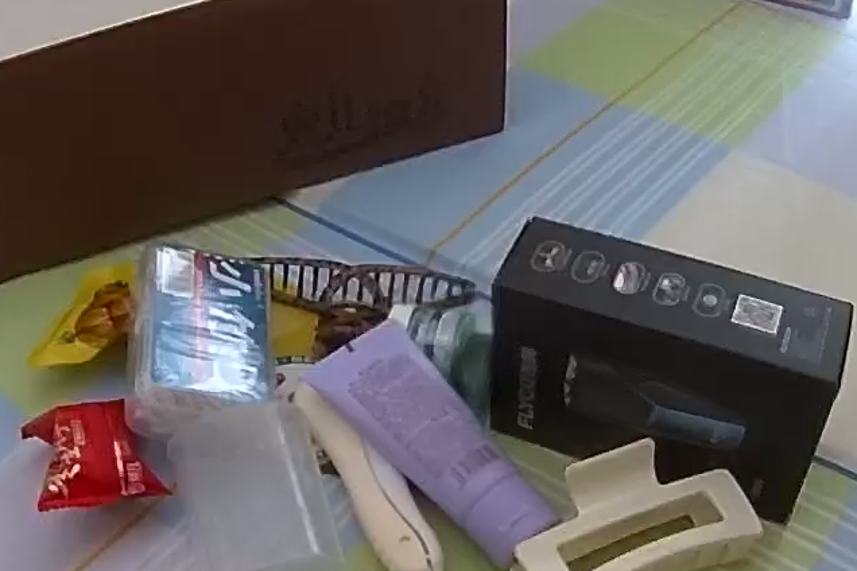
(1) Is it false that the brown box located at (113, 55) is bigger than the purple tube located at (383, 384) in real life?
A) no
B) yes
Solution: A) no
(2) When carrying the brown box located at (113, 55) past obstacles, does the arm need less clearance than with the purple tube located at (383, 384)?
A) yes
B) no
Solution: B) no
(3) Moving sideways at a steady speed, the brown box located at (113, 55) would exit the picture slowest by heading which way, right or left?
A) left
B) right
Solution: B) right
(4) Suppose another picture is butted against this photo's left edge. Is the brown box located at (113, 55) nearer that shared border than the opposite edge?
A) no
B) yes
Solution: B) yes
